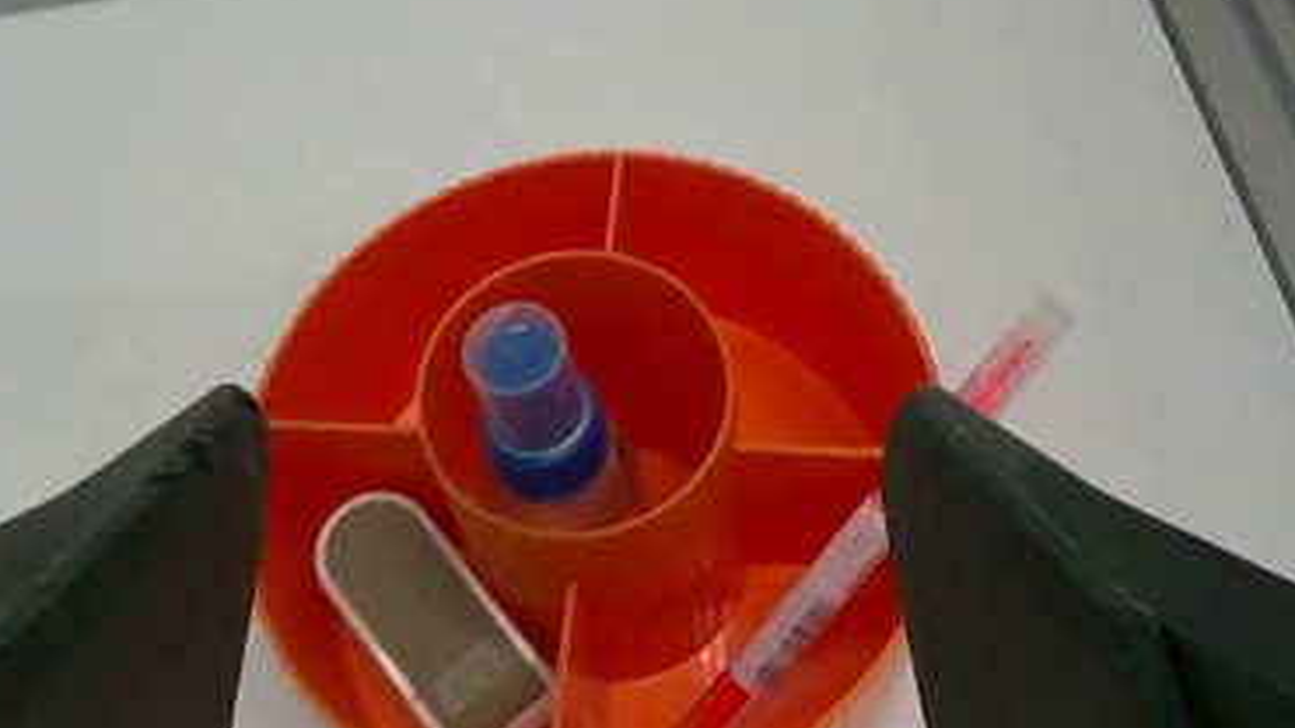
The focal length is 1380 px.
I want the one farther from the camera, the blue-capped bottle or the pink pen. the pink pen
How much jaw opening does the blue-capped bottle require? 0.8in
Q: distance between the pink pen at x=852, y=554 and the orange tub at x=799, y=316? 3.3in
